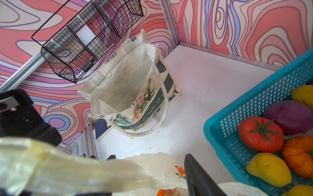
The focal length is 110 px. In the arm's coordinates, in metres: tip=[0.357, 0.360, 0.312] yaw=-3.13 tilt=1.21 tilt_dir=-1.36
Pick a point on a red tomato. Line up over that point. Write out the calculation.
Red tomato: at (260, 134)
Where the gripper would land: (197, 183)
Error right in the image ~ 0.163 m
Error up in the image ~ 0.074 m
Image right, in the arm's axes = (cos(yaw), sin(yaw)) = (cos(-3.13), sin(-3.13)) = (-1.000, -0.012)
Image up, in the arm's axes = (-sin(yaw), cos(yaw)) = (0.012, -1.000)
Move = error right * image right + error up * image up = 0.163 * (-1.000, -0.012) + 0.074 * (0.012, -1.000) = (-0.162, -0.076) m
New position = tip + move = (0.357, 0.360) + (-0.162, -0.076) = (0.195, 0.284) m
Length of the move = sqrt((-0.162)**2 + (-0.076)**2) = 0.179 m
Already lined up (within 0.02 m)? 0.179 >= 0.02, so no
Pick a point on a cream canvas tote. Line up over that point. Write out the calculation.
Cream canvas tote: at (121, 88)
Where the gripper would land: (197, 183)
Error right in the image ~ -0.201 m
Error up in the image ~ 0.295 m
Image right, in the arm's axes = (cos(yaw), sin(yaw)) = (cos(-3.13), sin(-3.13)) = (-1.000, -0.012)
Image up, in the arm's axes = (-sin(yaw), cos(yaw)) = (0.012, -1.000)
Move = error right * image right + error up * image up = -0.201 * (-1.000, -0.012) + 0.295 * (0.012, -1.000) = (0.205, -0.293) m
New position = tip + move = (0.357, 0.360) + (0.205, -0.293) = (0.562, 0.067) m
Length of the move = sqrt(0.205**2 + (-0.293)**2) = 0.358 m
Already lined up (within 0.02 m)? 0.358 >= 0.02, so no
